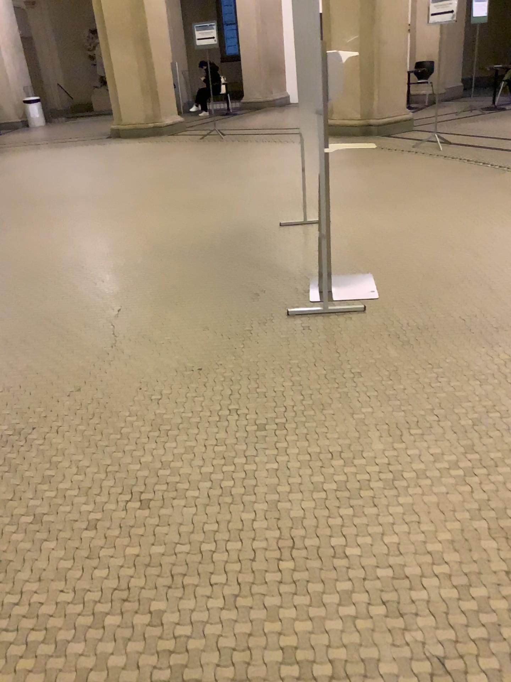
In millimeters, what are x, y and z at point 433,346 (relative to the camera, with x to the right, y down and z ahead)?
(856, 61, 2691)

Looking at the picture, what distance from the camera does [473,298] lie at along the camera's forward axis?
3.13 m

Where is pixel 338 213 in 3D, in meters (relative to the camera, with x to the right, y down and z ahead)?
(0.73, -1.04, 4.89)

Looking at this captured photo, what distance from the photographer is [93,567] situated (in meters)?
1.69

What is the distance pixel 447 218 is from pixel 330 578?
357 centimetres

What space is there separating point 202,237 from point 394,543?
336cm

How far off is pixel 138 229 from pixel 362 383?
10.2ft

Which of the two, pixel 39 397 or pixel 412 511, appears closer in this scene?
pixel 412 511

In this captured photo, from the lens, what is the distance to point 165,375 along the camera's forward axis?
2.67 metres

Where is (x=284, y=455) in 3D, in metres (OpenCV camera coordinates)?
(0.11, 0.45, 2.07)

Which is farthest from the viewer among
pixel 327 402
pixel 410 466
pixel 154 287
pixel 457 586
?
pixel 154 287

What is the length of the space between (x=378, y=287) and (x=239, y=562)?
212 cm

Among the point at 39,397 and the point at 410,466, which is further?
the point at 39,397

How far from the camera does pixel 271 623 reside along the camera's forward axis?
1.48 meters

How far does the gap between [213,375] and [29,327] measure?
53.3 inches

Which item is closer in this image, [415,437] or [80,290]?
[415,437]

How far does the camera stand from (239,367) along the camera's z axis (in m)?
2.68

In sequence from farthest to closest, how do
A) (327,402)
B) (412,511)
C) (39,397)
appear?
(39,397), (327,402), (412,511)

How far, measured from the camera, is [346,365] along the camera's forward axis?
8.59ft

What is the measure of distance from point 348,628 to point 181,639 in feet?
1.41

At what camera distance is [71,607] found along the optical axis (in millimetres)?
1570

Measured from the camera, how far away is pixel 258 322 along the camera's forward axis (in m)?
3.11

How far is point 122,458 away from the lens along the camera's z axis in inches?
84.1
